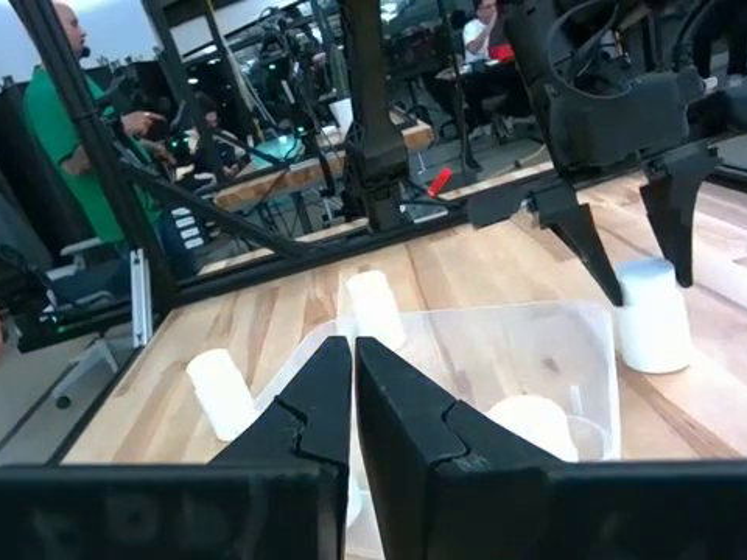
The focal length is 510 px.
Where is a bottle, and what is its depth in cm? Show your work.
Location: (654, 324)
Opposite edges: (642, 258), (658, 374)
Size in pixels = √((658 − 642)² + (374 − 258)²) = 117 px
Physical size ≈ 8.0 cm
Distance = focal length × physical size / size in pixels = 510 × 8.0 / 117 = 34.9 cm
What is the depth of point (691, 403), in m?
0.315
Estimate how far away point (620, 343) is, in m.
0.380
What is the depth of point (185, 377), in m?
0.571
